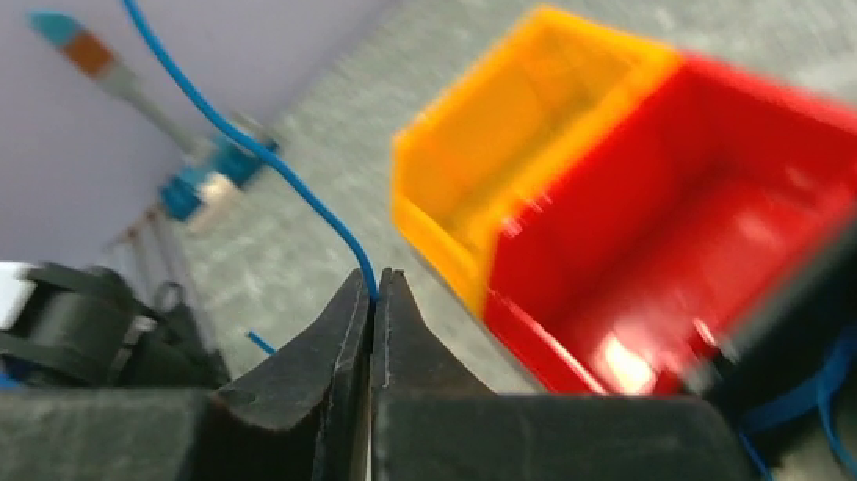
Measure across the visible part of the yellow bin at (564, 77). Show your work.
True size ≈ 17.9 cm
Edges: (419, 249), (596, 25)
Size in pixels = √((596 - 419)² + (249 - 25)²) = 285 px
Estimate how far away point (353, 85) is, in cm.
65.9
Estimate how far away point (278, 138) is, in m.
0.675
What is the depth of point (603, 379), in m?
0.326
